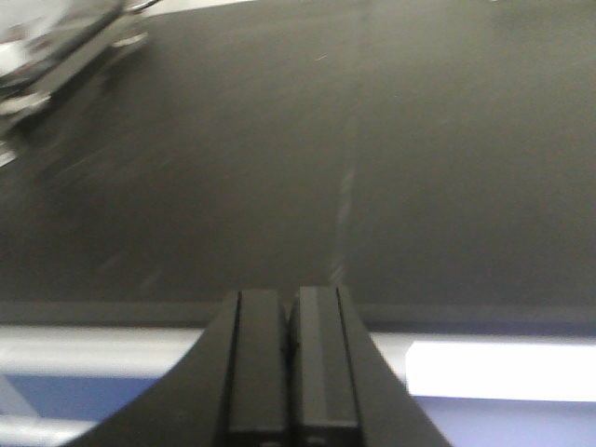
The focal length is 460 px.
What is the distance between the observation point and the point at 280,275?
0.298 meters

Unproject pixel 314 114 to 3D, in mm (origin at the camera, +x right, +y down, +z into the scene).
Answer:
(26, -93, 473)

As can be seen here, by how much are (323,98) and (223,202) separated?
19.2 centimetres

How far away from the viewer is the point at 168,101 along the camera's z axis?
0.565m

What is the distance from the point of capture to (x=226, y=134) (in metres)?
0.469

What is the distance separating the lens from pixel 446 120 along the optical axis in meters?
0.415

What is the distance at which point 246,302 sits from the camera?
108mm

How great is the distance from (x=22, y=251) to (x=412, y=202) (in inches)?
12.02

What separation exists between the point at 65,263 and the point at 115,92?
346 millimetres

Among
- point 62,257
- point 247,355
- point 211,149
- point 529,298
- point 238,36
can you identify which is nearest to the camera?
point 247,355

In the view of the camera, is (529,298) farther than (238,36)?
No

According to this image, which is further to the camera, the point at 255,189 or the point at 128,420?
the point at 255,189

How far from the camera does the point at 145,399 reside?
73mm

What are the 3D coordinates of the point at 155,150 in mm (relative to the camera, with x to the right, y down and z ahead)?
(-135, -55, 466)

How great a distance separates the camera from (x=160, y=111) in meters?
0.544

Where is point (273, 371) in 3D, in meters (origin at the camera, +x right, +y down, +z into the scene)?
(-0.003, 0.031, 0.085)

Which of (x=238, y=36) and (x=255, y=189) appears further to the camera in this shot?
(x=238, y=36)

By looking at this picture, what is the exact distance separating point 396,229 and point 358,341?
22.9cm

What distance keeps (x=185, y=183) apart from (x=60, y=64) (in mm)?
314

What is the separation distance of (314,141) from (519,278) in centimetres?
22.0

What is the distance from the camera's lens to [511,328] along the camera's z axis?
0.802ft

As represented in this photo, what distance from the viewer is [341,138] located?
1.387ft

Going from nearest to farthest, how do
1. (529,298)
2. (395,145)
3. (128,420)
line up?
(128,420) < (529,298) < (395,145)
